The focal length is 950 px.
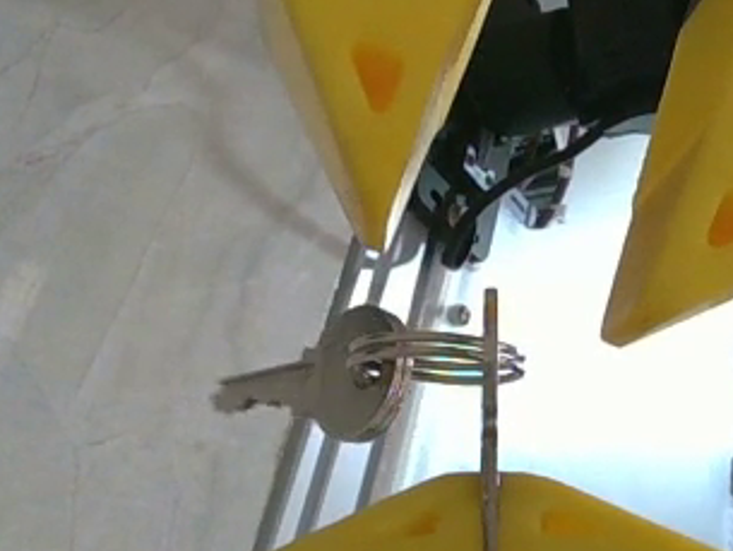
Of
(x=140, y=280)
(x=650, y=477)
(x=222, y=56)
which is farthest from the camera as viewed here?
(x=650, y=477)

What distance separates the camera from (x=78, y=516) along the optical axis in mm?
318

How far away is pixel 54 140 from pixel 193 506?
136 millimetres

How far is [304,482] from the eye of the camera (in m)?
0.396

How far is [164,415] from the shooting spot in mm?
347

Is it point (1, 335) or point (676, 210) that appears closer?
point (676, 210)

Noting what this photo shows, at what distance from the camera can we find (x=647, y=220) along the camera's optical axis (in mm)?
99

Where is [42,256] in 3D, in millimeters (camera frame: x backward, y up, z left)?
(-316, 7, 102)

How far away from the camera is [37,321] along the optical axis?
0.312m

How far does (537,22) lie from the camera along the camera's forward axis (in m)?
0.481

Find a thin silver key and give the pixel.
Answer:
[491,398]

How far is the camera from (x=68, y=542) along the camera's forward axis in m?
0.314

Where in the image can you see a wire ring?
(431, 357)

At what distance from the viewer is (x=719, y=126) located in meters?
0.086

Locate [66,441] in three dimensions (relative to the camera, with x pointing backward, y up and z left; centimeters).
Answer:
(-31.7, -5.1, 9.3)

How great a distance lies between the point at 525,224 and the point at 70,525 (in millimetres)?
328

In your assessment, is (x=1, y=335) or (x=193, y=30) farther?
(x=193, y=30)

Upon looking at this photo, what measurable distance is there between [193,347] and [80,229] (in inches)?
2.43

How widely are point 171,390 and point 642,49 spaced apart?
0.844 feet
